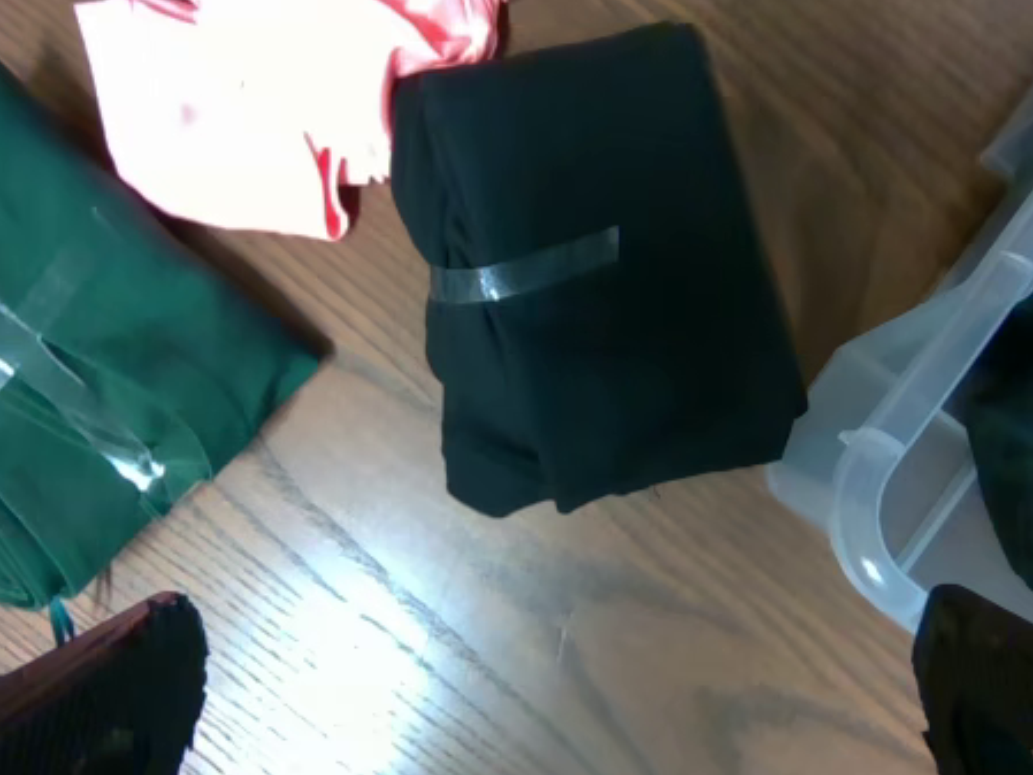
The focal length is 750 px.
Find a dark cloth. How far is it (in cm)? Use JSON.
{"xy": [617, 376], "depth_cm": 26.7}
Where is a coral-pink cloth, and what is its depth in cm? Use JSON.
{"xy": [245, 77], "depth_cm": 29.0}
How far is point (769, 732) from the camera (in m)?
0.306
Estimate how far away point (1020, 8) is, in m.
0.327
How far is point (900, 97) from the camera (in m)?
0.324
